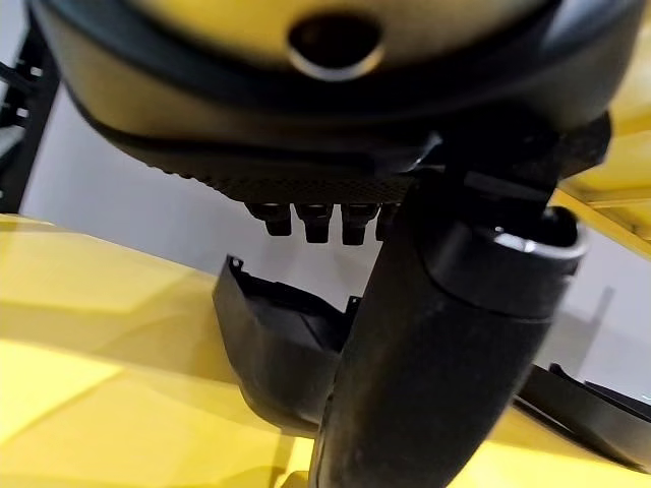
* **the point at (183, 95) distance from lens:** 4.8 cm.
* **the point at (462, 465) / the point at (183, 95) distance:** 9.4 cm.
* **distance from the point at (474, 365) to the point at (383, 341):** 1.8 cm.
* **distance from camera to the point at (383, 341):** 6.7 cm.
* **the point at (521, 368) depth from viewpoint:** 6.1 cm.
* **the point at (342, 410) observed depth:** 7.9 cm.
